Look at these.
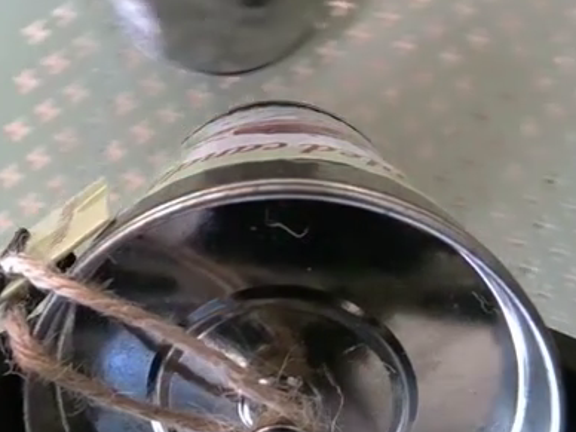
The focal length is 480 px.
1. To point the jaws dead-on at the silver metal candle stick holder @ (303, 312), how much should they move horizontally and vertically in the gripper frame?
right: 0.0 inches / up: 0.8 inches
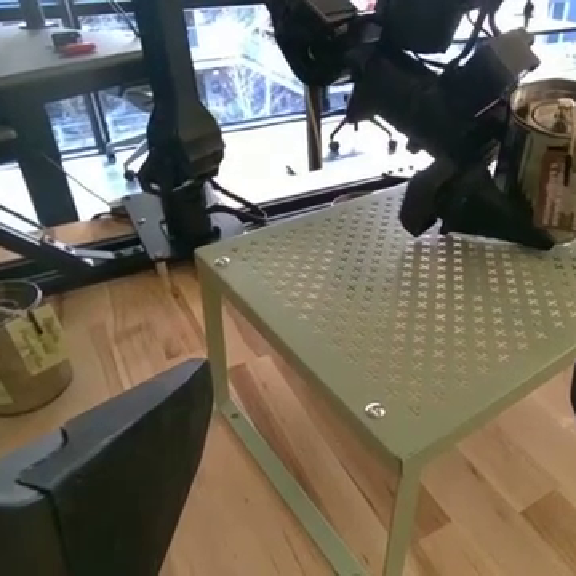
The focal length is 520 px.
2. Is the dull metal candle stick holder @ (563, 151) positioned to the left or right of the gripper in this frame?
right
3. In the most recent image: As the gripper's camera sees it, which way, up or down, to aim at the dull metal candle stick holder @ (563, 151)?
up
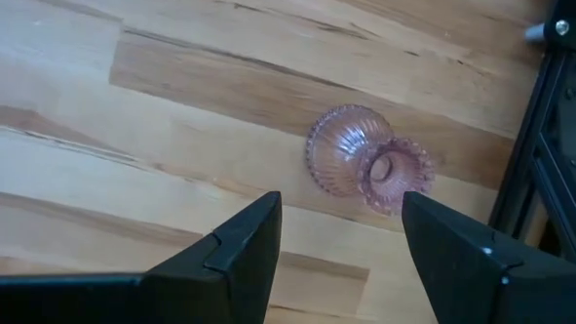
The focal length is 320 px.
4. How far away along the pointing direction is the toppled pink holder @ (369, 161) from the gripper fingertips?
roughly 2.3 inches
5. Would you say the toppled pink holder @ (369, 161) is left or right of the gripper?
right
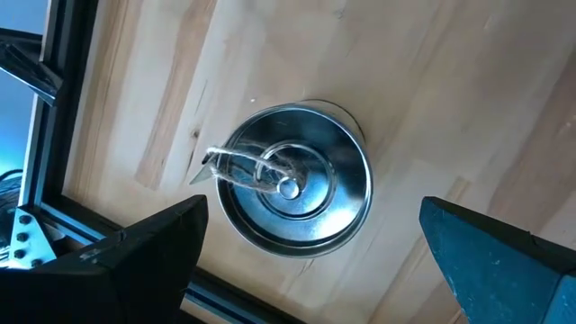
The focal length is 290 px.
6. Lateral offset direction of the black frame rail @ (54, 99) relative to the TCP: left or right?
left
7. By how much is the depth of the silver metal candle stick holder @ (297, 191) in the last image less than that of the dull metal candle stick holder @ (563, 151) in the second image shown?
7.5 inches
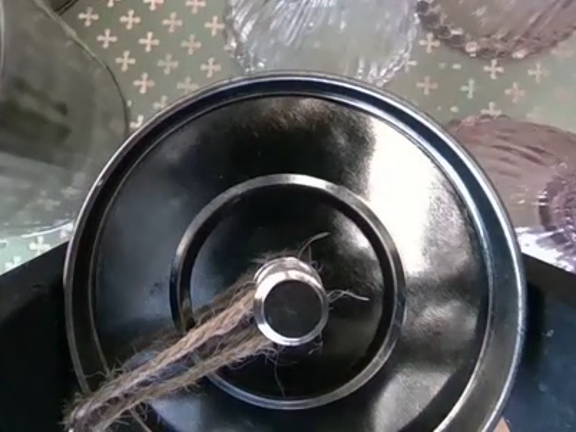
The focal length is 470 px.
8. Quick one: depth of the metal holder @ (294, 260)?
roughly 3.1 inches
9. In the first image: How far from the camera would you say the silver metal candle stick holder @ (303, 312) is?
roughly 2.8 inches
